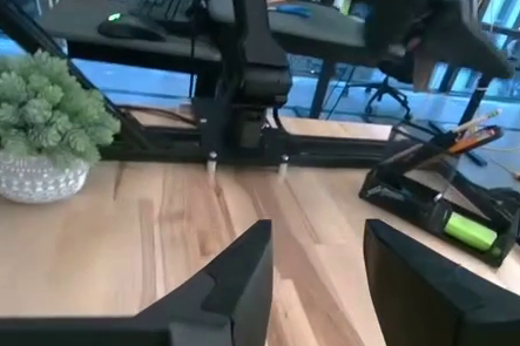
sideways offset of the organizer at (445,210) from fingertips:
right: 191 millimeters
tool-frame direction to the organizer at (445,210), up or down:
down
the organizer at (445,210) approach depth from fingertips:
344 millimeters
